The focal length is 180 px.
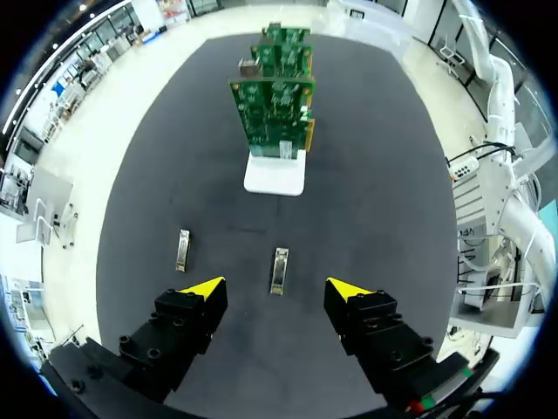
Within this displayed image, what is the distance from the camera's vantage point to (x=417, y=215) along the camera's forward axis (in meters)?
0.230

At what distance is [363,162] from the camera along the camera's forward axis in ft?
0.835

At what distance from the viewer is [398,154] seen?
258mm

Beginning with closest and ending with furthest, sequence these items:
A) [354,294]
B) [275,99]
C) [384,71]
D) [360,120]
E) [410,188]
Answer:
[354,294]
[275,99]
[410,188]
[360,120]
[384,71]

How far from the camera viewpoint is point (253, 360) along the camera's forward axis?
0.604 ft

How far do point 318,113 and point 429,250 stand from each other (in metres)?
0.295

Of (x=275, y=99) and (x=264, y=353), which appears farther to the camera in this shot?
(x=264, y=353)

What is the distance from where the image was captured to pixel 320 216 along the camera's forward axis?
23.5cm

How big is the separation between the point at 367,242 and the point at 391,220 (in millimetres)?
51

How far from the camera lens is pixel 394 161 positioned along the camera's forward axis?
0.836ft

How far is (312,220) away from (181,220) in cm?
18.3

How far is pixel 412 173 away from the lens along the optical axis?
0.249 m

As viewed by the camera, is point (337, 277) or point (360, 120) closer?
point (337, 277)

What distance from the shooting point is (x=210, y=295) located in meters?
0.084

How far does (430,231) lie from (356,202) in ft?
0.473

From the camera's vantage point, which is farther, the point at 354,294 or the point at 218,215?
the point at 218,215

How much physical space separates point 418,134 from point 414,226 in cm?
20.1

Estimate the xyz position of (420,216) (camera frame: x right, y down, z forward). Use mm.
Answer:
(221, 6, 229)

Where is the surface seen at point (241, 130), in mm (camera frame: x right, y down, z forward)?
(-64, -134, 275)

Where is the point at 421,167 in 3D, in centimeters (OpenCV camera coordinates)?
(25.3, -8.2, 25.2)

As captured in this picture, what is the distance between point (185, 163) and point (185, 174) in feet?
0.066

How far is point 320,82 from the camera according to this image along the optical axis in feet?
1.018

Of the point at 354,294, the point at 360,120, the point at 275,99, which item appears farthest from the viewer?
the point at 360,120
